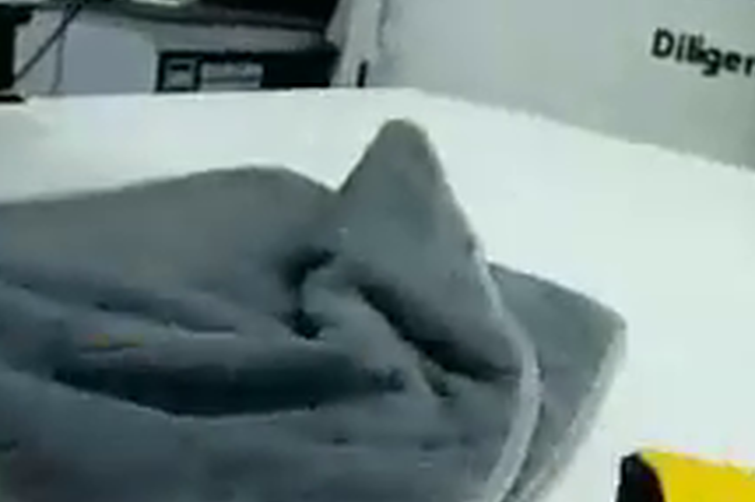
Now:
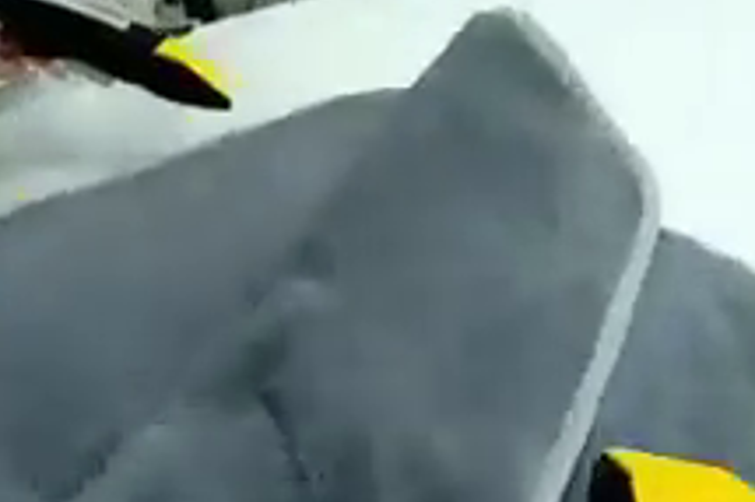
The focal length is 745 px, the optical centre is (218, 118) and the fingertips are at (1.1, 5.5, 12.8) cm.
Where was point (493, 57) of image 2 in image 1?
[408, 151]
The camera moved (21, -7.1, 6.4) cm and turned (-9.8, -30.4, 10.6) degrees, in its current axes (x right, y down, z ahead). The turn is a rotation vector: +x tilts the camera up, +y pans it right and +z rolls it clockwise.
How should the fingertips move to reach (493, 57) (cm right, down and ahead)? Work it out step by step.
Same point in image 1: (408, 151)
Lens distortion: small
Without the rotation = (408, 151) rotated by (9.8, 30.4, -10.6) degrees = (951, -88)
Disparity in x = 951 − 493 = 458 px
Pixels from centre = 951 − 218 = 733 px
Depth = (focal length × move right − pixels from centre × move ahead) / disparity = (745 × 21 − 733 × 6.4) / 458 = (15645 − 4691.2) / 458 = 10953.8 / 458 = 23.9 cm
Right of the camera ≈ 9.3 cm
Down from the camera ≈ -2.0 cm
Offset = (right, down, depth) − fingertips = (9.3, -2.0, 23.9) − (1.1, 5.5, 12.8) = (8.2, -7.5, 11.1) cm
Would closing now pinch that exact spot? no
